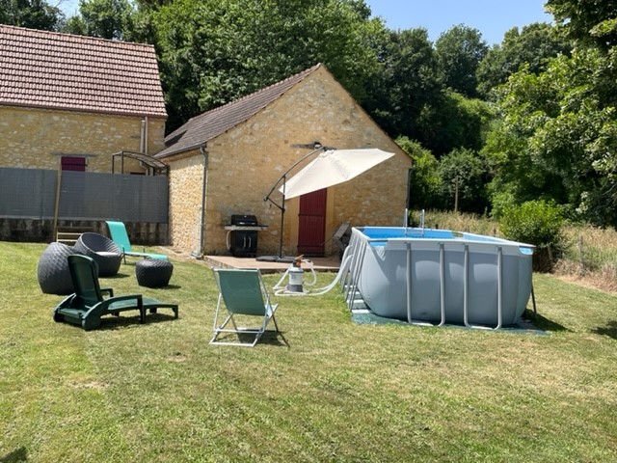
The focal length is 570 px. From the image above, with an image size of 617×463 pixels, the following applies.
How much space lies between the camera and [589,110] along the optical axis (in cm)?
874

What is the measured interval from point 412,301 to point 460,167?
27.4 metres

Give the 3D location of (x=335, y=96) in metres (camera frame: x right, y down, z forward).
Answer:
(0.79, -4.01, 17.14)

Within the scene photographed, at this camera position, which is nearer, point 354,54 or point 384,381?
point 384,381

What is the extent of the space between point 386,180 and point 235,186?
4.97 meters

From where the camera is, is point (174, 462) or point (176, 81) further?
point (176, 81)

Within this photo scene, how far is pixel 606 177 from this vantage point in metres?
8.31

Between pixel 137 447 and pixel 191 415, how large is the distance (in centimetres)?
61

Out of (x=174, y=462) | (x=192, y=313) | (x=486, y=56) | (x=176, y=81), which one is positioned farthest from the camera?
(x=486, y=56)

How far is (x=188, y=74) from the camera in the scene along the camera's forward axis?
31.9 meters

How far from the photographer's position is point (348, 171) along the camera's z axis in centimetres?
1291

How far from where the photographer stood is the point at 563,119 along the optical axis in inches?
344

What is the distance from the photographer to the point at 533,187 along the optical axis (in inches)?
1242

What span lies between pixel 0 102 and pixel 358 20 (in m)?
33.6

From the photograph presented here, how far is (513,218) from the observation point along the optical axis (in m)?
16.6

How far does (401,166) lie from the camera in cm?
1827

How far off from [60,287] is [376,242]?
17.4 ft

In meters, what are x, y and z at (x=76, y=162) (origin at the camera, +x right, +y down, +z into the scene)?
(-8.68, -2.58, 21.52)

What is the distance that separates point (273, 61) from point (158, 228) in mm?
15877

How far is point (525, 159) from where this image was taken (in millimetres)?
30688

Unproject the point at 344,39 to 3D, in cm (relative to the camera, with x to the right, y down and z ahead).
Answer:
(213, -1131, 3378)

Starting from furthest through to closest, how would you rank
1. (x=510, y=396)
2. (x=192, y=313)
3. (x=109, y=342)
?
(x=192, y=313) → (x=109, y=342) → (x=510, y=396)

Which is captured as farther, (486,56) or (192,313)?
(486,56)
